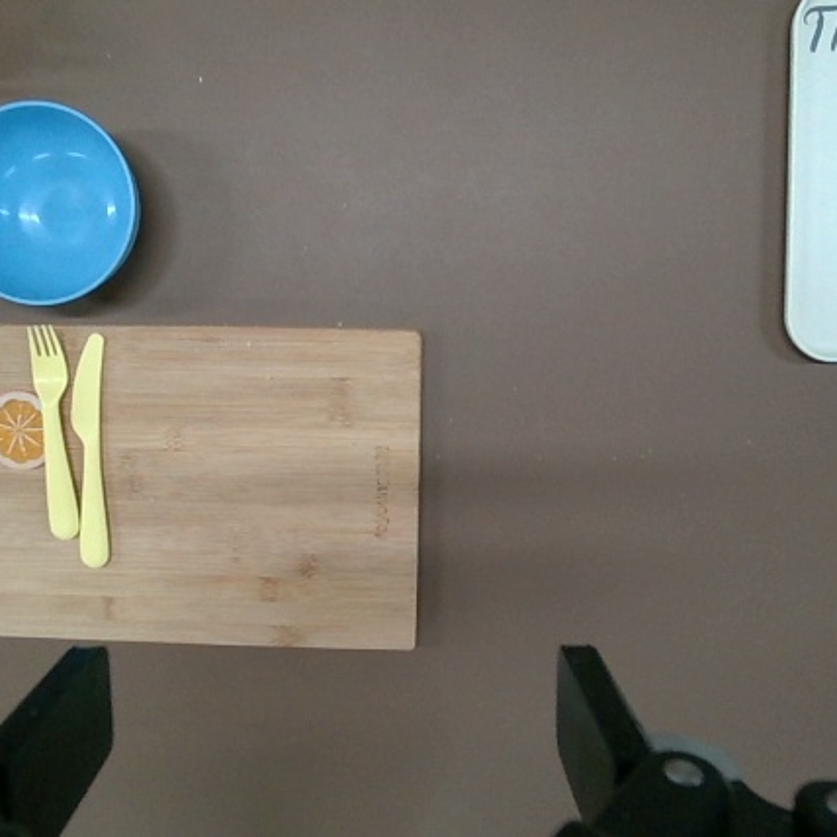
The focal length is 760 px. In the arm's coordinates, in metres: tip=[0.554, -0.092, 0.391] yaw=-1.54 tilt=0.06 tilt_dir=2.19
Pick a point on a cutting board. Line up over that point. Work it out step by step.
Cutting board: pixel (263, 446)
Where the gripper would land: (397, 396)
Error right in the image ~ -0.099 m
Error up in the image ~ -0.036 m
Image right, in the arm's axes = (cos(yaw), sin(yaw)) = (cos(-1.54), sin(-1.54)) = (0.031, -1.000)
Image up, in the arm's axes = (-sin(yaw), cos(yaw)) = (1.000, 0.031)
Move = error right * image right + error up * image up = -0.099 * (0.031, -1.000) + (-0.036) * (1.000, 0.031) = (-0.039, 0.098) m
New position = tip + move = (0.554, -0.092) + (-0.039, 0.098) = (0.515, 0.006) m
Length of the move = sqrt((-0.039)**2 + 0.098**2) = 0.105 m
Lined up before moving (within 0.02 m)? 0.105 >= 0.02, so no
